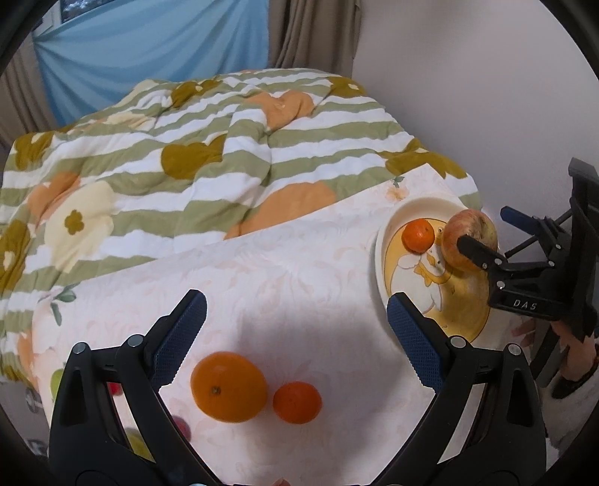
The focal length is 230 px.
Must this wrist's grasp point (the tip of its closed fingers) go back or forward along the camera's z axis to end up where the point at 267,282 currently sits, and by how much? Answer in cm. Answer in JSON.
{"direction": "forward", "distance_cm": 8.1}

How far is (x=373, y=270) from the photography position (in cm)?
22.7

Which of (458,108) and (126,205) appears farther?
(458,108)

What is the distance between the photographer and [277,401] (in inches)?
5.33

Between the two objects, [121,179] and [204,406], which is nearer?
[204,406]

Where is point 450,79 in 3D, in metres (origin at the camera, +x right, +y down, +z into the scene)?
(0.540, -0.528, 0.552)

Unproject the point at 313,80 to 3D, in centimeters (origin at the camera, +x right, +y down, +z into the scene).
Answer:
(6.3, -61.6, 81.7)

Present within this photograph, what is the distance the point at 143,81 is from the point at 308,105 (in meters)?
0.84

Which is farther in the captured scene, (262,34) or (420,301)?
(262,34)

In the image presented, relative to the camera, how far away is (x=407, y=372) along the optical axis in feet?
0.56

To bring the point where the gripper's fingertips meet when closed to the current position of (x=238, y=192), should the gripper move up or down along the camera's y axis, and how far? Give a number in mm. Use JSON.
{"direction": "up", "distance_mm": 104}

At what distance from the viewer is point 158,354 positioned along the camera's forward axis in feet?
0.20

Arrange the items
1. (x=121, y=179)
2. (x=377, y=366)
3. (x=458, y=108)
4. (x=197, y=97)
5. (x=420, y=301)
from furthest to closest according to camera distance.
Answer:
(x=197, y=97), (x=458, y=108), (x=121, y=179), (x=420, y=301), (x=377, y=366)

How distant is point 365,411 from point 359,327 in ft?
0.27

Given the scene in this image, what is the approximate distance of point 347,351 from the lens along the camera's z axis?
0.18 m

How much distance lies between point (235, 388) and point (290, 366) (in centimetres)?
6.1

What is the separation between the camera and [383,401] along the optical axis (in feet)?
0.51

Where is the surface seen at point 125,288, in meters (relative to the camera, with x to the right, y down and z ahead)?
(-0.185, 0.064, 0.189)

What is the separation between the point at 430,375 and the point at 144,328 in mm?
230

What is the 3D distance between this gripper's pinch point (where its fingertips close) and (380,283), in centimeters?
8.8

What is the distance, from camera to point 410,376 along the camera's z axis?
0.551 ft

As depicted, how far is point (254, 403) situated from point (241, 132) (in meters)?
0.56

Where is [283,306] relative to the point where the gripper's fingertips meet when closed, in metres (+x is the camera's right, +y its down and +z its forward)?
(-0.014, 0.036, 0.070)

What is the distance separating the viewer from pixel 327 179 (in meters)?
0.49

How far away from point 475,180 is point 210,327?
2.849 ft

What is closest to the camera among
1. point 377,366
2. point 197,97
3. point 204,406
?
point 204,406

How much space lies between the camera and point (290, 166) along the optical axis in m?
0.56
